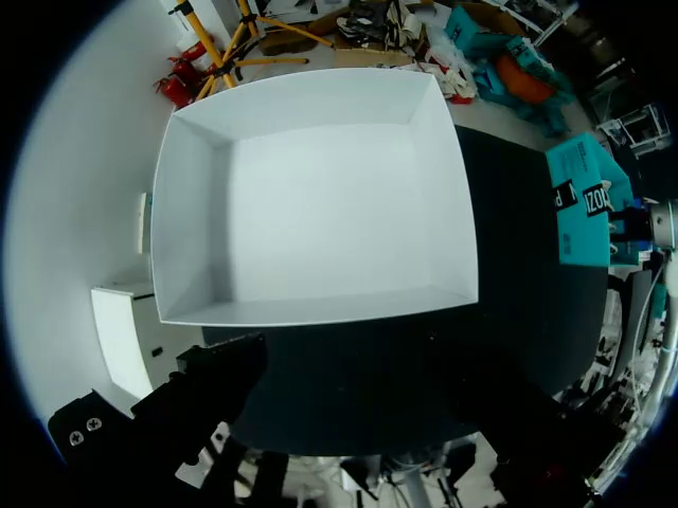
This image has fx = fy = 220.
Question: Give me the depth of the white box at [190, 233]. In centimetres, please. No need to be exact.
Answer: 28 cm

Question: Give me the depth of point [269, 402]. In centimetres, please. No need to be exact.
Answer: 35 cm

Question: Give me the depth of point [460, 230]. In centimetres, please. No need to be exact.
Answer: 23 cm

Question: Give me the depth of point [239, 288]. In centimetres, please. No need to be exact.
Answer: 34 cm

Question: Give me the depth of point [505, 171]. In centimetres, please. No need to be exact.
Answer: 35 cm

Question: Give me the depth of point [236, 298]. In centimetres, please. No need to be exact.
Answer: 34 cm

